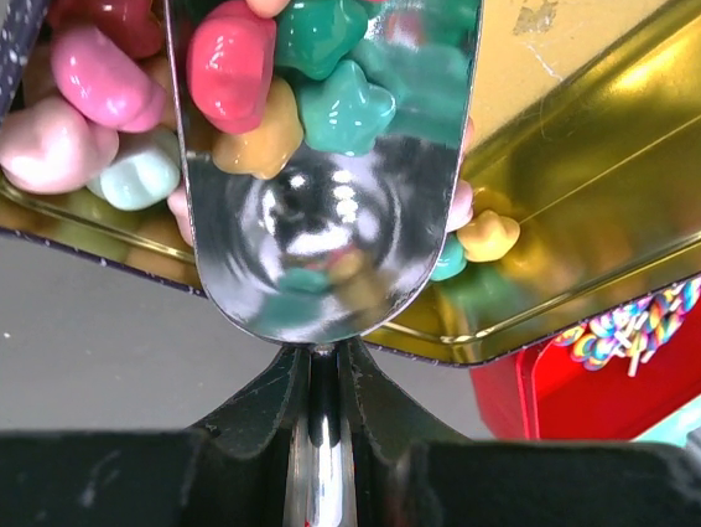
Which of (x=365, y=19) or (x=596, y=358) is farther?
(x=596, y=358)

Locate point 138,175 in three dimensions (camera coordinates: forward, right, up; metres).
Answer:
(0.114, -0.051, 0.021)

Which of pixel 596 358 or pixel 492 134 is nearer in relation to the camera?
pixel 492 134

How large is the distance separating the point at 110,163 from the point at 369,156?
6.0 cm

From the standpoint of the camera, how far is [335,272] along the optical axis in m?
0.120

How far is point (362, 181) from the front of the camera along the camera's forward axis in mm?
120

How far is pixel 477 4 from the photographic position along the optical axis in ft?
0.329

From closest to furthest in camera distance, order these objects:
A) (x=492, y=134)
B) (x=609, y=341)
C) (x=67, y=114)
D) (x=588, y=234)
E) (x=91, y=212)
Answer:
(x=67, y=114) → (x=91, y=212) → (x=588, y=234) → (x=492, y=134) → (x=609, y=341)

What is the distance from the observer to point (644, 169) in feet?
0.542

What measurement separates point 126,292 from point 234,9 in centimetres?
11.4

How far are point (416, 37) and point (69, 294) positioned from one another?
0.139m

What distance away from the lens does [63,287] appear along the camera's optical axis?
16.1 centimetres

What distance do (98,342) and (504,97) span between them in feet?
0.589

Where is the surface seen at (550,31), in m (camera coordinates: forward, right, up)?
(0.173, 0.071, 0.082)

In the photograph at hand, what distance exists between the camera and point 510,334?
18.2 cm

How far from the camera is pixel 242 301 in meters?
0.116

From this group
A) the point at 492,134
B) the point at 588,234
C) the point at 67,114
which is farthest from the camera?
the point at 492,134

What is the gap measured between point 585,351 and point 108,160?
326 mm

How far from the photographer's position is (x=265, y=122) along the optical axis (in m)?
0.106

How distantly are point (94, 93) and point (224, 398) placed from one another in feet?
0.532

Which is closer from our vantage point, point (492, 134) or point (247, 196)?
point (247, 196)

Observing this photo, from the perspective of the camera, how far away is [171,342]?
19.4 centimetres

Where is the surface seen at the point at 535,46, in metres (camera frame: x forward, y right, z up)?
(0.176, 0.066, 0.078)
